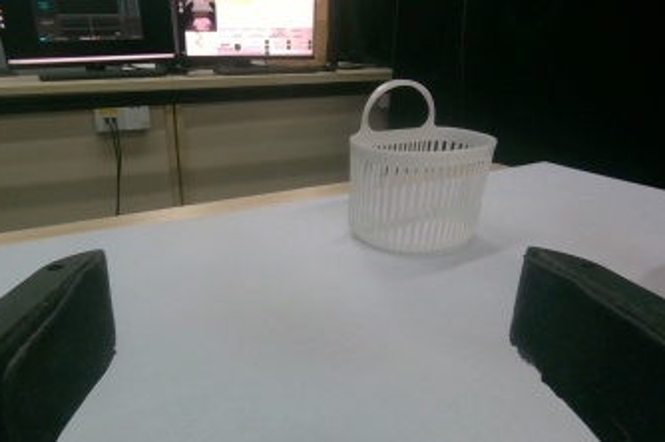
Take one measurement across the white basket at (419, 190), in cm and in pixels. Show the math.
Real size ≈ 12.1 cm
Opposite edges: (351, 154), (484, 186)
Apparent size = √((484 - 351)² + (186 - 154)²) = 137 px
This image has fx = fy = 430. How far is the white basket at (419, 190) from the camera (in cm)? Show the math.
Distance from the camera = focal length · real size / apparent size = 430 · 12.1 / 137 = 38.0 cm
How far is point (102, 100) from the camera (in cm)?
135.5
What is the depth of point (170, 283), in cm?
35.0
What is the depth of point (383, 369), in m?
0.257
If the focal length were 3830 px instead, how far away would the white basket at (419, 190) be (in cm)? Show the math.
Distance from the camera = focal length · real size / apparent size = 3830 · 12.1 / 137 = 338.3 cm
